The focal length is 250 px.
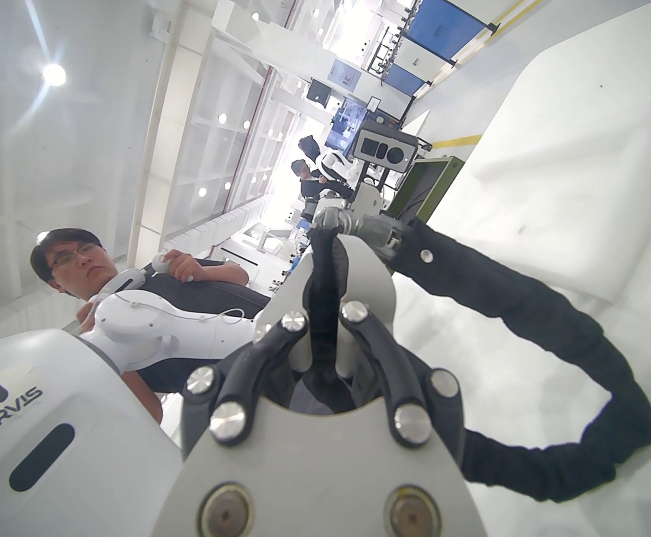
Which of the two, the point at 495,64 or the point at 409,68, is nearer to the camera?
the point at 495,64

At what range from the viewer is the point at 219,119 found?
4.62m

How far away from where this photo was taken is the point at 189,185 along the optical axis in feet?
15.41

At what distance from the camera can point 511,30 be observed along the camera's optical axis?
2.50 meters

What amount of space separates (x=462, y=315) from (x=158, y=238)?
512.4 centimetres

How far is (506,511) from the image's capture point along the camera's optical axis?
18.2 cm

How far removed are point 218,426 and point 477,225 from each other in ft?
1.39

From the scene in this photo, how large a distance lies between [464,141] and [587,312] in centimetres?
299.0

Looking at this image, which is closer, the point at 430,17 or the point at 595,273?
the point at 595,273

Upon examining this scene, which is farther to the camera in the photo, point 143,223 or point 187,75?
point 143,223

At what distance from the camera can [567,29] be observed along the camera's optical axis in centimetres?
156.2

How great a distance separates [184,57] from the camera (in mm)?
3375

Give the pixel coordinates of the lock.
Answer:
[356,223]

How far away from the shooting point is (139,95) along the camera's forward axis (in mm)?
3262

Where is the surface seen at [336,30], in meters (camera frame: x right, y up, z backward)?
(0.225, 5.073, -5.182)

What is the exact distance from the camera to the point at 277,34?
12.995ft

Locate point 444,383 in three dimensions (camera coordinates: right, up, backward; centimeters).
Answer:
(3.4, -3.6, -6.9)

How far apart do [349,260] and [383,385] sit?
51mm
